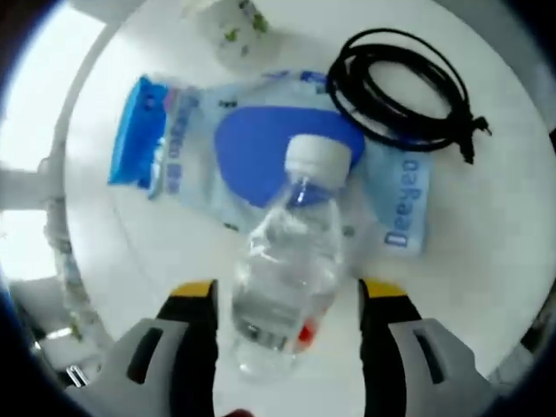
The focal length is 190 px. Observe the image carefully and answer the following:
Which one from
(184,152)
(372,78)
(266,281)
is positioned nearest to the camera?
(266,281)

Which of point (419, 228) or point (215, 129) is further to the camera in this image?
point (215, 129)

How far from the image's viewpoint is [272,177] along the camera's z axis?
0.122m

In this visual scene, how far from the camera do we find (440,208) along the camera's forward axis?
0.099 metres

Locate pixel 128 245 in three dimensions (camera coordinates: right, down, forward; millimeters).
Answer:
(-216, 54, 204)

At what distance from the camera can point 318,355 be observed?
0.426 feet

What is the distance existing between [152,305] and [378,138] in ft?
1.031

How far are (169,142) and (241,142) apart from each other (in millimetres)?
72

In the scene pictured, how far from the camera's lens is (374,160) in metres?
0.107

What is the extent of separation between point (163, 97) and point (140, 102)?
2.8cm

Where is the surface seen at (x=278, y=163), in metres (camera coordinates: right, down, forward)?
(0.000, -0.029, 0.121)

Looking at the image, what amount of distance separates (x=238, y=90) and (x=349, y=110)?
93 mm

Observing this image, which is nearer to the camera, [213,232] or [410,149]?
[410,149]

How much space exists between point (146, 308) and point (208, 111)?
27.9cm

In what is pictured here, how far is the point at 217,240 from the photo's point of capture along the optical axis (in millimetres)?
152

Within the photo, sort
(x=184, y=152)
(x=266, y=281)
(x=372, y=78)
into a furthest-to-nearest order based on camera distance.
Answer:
1. (x=184, y=152)
2. (x=372, y=78)
3. (x=266, y=281)

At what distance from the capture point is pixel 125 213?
202 millimetres

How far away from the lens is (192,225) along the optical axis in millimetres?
160

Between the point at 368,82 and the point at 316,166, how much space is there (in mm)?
74

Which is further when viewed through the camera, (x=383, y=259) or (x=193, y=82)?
(x=193, y=82)

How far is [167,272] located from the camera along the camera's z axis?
6.95 inches

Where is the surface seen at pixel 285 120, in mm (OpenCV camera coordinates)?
(4, -61, 120)

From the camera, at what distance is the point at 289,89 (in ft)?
0.405
